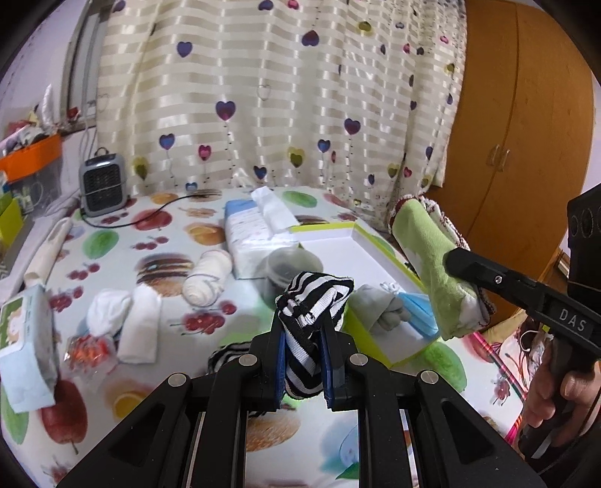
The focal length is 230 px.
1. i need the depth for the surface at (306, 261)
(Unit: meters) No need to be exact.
about 0.29 m
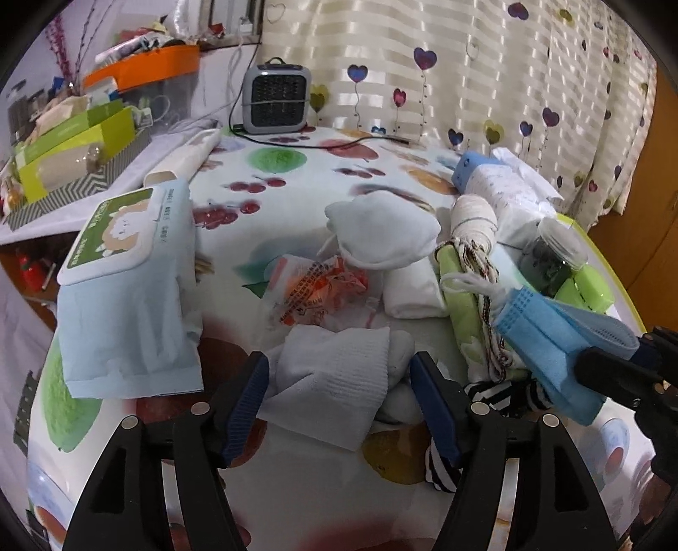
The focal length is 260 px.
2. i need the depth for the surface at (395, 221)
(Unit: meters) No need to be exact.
about 0.15 m
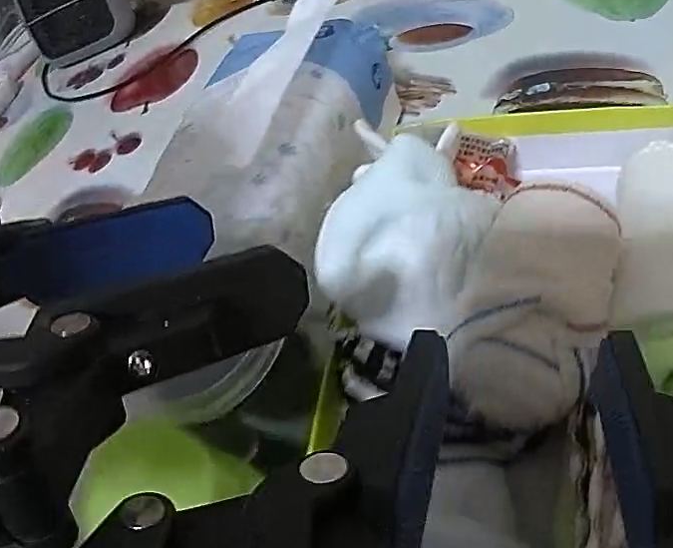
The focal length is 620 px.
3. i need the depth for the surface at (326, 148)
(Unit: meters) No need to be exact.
about 0.25 m
